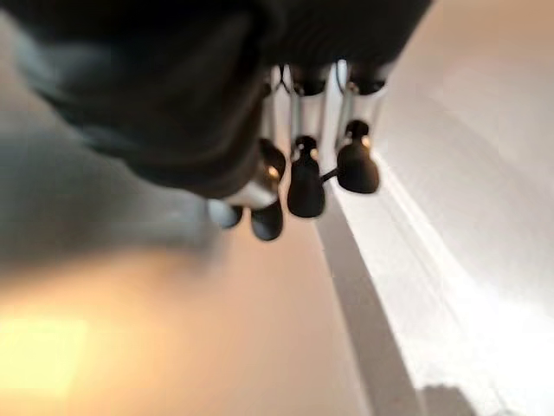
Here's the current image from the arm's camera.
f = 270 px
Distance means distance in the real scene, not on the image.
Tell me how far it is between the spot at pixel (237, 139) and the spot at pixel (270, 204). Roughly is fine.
About 5 cm.
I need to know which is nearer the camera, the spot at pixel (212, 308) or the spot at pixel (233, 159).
That would be the spot at pixel (233, 159).
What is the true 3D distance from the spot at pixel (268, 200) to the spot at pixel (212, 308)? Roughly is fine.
About 9 cm.
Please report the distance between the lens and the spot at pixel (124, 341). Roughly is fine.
Approximately 15 cm.
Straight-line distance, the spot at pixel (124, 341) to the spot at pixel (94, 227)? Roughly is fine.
Close to 8 cm.
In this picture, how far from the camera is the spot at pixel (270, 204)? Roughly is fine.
Around 11 cm.
